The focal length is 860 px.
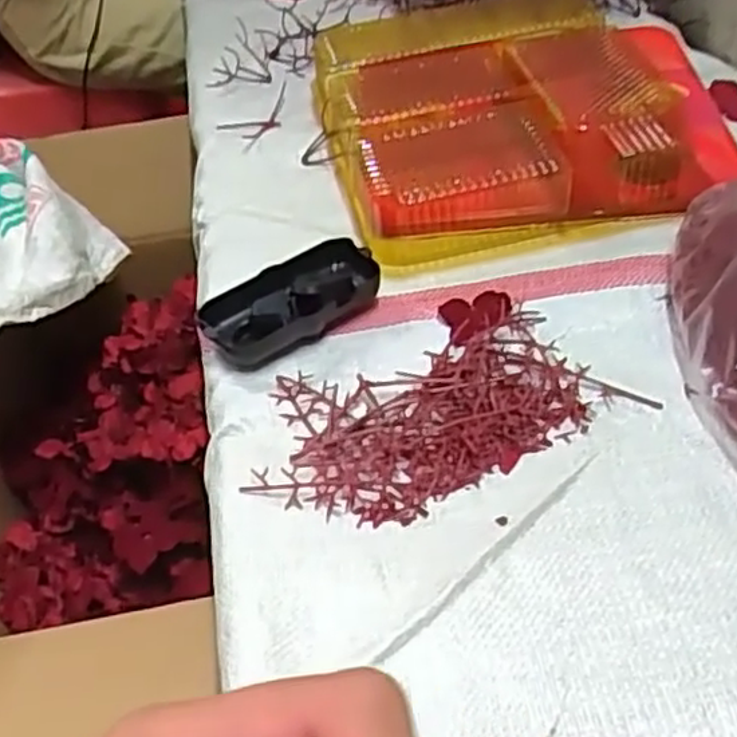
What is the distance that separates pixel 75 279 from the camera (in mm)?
783

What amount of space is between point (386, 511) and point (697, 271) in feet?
0.737

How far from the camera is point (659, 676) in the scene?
0.357m

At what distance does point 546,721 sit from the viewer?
349 millimetres

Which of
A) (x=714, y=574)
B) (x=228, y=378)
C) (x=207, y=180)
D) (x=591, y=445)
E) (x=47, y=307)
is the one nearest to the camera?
(x=714, y=574)

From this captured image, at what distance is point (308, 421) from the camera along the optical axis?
18.40 inches

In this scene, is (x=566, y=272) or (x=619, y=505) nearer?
(x=619, y=505)

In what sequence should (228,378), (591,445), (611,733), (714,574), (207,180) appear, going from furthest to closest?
(207,180) > (228,378) > (591,445) > (714,574) > (611,733)

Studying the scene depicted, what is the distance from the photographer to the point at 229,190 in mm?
637

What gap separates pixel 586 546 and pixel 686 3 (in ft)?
1.983

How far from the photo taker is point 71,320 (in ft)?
3.518

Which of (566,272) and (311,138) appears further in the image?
(311,138)

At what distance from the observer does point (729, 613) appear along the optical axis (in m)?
0.373

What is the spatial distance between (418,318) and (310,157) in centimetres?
20.2

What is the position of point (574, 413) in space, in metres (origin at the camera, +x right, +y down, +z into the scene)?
(0.109, 0.024, 0.459)

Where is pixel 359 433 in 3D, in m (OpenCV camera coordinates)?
(-0.005, 0.034, 0.454)

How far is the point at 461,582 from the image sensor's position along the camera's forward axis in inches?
15.34

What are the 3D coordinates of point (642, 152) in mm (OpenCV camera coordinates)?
(178, -141, 562)

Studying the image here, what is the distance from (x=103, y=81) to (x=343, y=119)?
0.539m

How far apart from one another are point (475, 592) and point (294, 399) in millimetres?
150

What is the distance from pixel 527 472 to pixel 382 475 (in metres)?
0.073

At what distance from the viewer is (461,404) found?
0.458m

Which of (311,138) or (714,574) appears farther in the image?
(311,138)
